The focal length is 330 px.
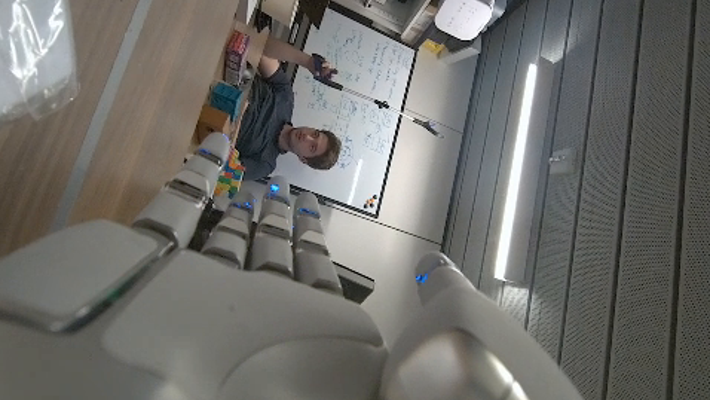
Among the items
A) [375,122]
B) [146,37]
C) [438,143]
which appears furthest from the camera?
[438,143]

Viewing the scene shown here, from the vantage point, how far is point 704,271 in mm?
1157

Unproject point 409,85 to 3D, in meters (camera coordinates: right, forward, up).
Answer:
(0.382, 2.380, 0.762)

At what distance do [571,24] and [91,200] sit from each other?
2.514 meters

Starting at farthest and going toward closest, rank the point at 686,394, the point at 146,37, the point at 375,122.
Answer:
the point at 375,122 > the point at 686,394 > the point at 146,37

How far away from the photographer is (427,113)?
8.517 feet

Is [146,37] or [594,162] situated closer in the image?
[146,37]

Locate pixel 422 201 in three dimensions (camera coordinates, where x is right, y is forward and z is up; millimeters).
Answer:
(507, 2544, -9)

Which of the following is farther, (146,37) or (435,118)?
(435,118)

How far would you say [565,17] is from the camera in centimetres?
209.8

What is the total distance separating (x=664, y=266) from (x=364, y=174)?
1471 millimetres

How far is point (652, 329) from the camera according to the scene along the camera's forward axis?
1.242 meters

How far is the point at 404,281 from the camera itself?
8.175 ft

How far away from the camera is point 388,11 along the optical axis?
2.437m

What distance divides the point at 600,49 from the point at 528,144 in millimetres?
547

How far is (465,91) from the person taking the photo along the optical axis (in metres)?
2.726

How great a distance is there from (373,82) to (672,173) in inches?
62.63

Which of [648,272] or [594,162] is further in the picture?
[594,162]

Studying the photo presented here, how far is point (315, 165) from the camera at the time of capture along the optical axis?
5.706ft

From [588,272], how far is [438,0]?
1741mm

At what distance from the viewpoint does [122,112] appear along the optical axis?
26.4 centimetres

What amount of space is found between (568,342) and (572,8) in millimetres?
1780

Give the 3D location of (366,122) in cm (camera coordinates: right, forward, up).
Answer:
(6.8, 223.8, 48.7)
